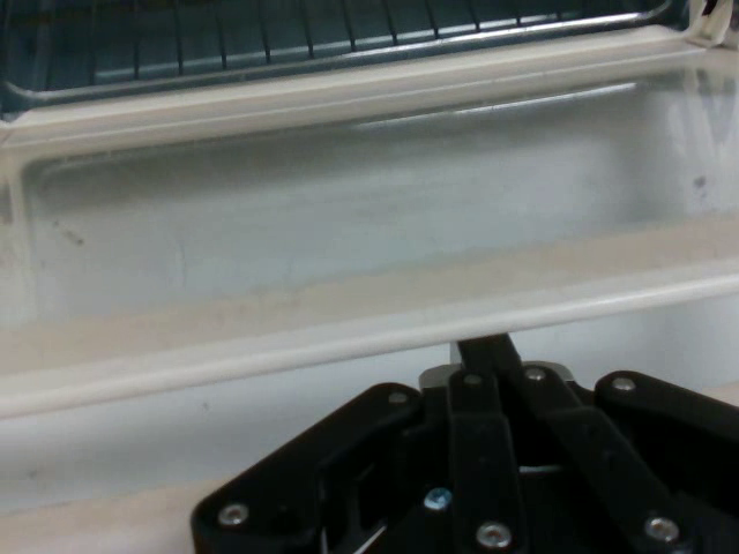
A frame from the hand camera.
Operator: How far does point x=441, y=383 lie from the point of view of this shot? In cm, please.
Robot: 15.8 centimetres
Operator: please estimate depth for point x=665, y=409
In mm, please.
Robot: 136 millimetres
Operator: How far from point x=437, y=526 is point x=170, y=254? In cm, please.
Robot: 30.3 centimetres
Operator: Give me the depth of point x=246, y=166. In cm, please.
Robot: 39.3 centimetres
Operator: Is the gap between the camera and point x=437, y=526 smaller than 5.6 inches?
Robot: Yes
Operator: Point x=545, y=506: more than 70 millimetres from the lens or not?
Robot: Yes
